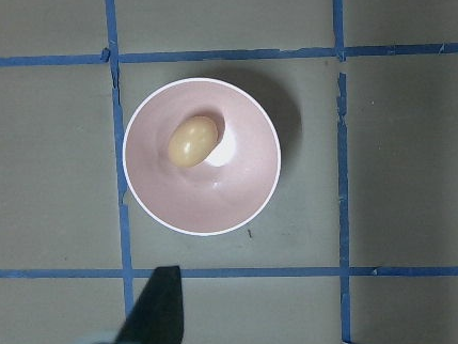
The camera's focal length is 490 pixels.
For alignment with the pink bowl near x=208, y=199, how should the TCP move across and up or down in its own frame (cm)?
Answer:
10.0 cm to the left and 8.3 cm down
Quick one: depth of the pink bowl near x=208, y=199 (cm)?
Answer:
approx. 50.8 cm
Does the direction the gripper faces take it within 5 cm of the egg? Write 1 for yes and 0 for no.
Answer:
0
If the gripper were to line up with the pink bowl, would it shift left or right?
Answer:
left
